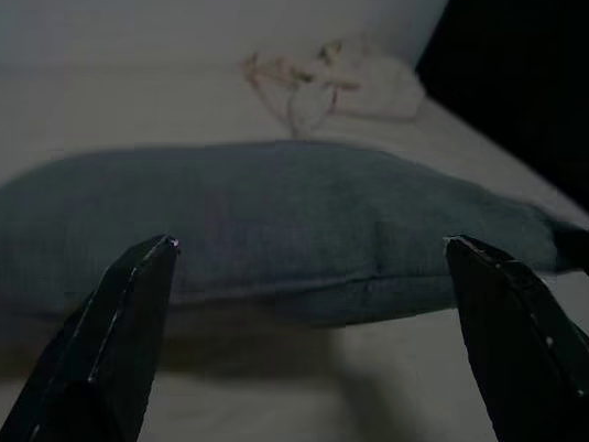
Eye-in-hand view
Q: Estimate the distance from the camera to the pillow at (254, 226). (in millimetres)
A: 239 mm
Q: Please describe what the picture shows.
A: The dimly lit picture shows a soft, grey-blue fabric item above a pale surface, with two dark gripper fingers in the foreground and a blurry, light-coloured item with cords or straps in the background.
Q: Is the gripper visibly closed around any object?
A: No, its jaws are apart.
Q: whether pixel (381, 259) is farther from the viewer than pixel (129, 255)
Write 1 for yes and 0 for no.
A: 1
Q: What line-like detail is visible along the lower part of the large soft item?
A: A seam or crease runs along its lower part.
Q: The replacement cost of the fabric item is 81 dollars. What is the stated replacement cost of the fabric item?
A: The stated replacement cost is 81 dollars.
